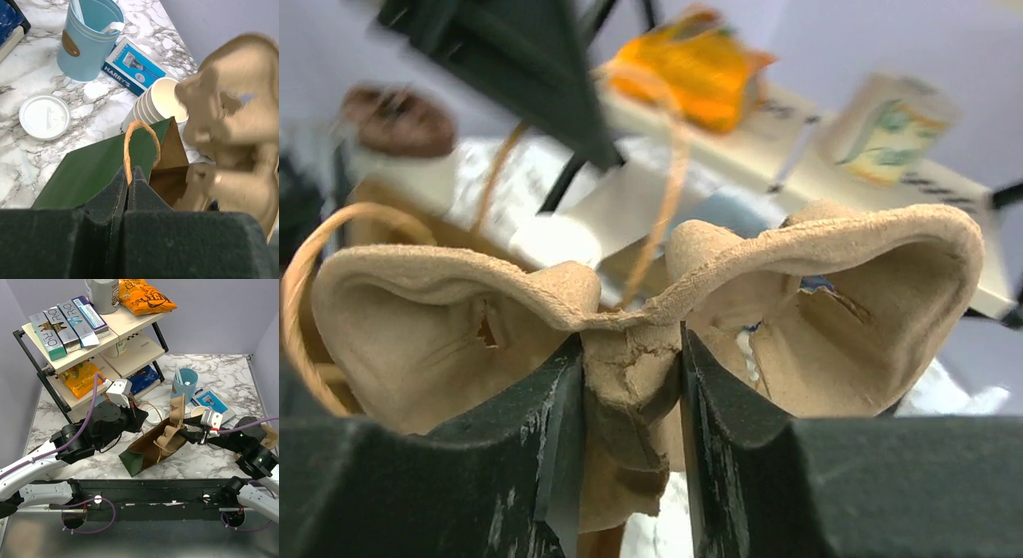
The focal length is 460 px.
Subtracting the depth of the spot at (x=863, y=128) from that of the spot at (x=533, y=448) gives -375 millimeters.
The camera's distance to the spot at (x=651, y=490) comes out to 137 millimeters.
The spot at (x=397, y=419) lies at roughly 148 millimeters from the camera.
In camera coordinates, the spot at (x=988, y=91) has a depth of 595 millimeters.
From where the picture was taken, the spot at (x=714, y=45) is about 430 millimeters away.
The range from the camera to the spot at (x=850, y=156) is 477 millimeters.
